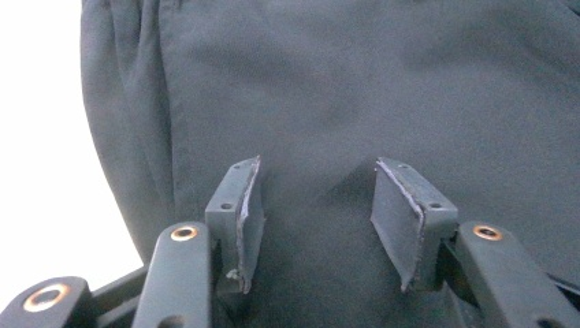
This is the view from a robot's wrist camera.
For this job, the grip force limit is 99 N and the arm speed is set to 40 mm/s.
- Is the point at (x=322, y=226) further back in the scene than the point at (x=499, y=153)?
- nope
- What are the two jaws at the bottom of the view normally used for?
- They are used to grip and hold objects.
- How far back from the lens is the point at (x=170, y=94)? Give it in centimetres.
- ~14.0 cm
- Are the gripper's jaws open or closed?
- The gripper's jaws are open, with a gap between them.
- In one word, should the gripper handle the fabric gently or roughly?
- Gently
- If I'm looking through this camera, how far away is the point at (x=386, y=78)? Give it in centimetres.
- ~15.7 cm
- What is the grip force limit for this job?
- 99 N
- What's the distance to the dark cloth at (x=342, y=88) from the camera position? Give it in centimetres.
- ~15.1 cm
